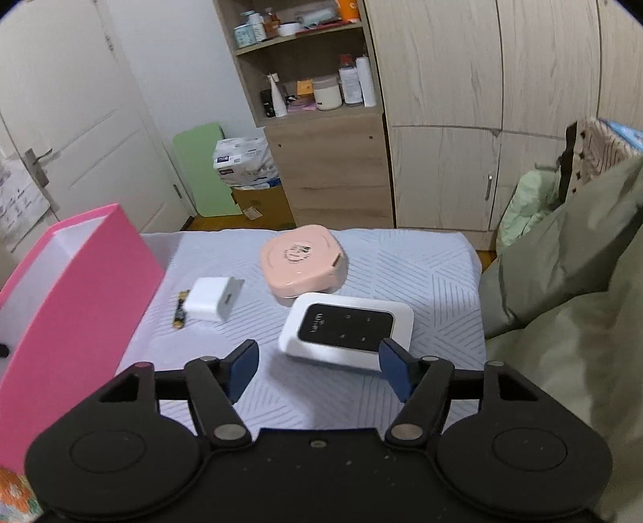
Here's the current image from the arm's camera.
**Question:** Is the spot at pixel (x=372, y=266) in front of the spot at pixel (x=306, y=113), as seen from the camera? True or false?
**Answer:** True.

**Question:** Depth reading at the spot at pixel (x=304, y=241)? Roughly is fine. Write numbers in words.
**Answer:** Eleven inches.

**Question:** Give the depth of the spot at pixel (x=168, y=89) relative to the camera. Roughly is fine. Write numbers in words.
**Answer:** Forty-eight inches.

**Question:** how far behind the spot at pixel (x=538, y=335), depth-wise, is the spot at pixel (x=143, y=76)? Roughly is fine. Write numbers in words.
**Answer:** Thirty-six inches.

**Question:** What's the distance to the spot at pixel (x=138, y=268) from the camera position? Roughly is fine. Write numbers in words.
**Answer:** Eleven inches.

